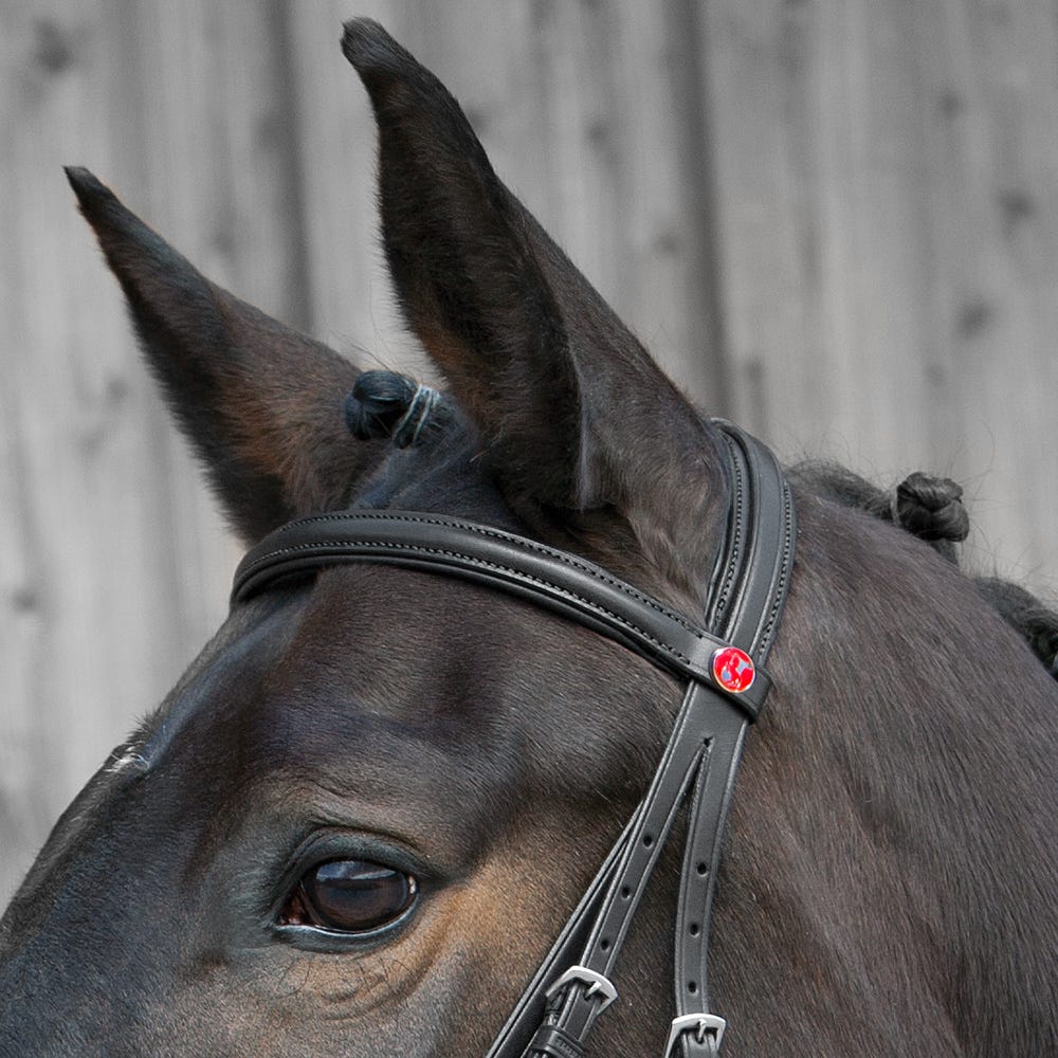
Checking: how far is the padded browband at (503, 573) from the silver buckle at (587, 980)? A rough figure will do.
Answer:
144 mm.
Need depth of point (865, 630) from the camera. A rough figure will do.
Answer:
770 mm.
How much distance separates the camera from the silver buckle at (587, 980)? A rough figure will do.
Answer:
689 mm.
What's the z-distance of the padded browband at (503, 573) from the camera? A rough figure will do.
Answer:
734 mm.
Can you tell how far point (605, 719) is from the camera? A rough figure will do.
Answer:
714 mm.
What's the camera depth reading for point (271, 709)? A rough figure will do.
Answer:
709 mm.
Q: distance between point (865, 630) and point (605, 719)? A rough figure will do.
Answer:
117 mm.
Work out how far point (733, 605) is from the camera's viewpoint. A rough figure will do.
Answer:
741 mm.
